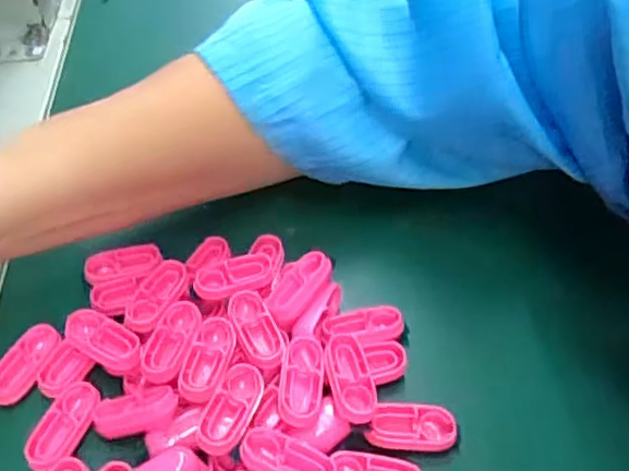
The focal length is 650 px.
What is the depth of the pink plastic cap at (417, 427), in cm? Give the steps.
Endpoints: (367, 426), (458, 433)
Physical size ≈ 3.4 cm
Size in pixels = √((458 - 367)² + (433 - 426)²) = 91 px
Distance = focal length × physical size / size in pixels = 650 × 3.4 / 91 = 24.3 cm
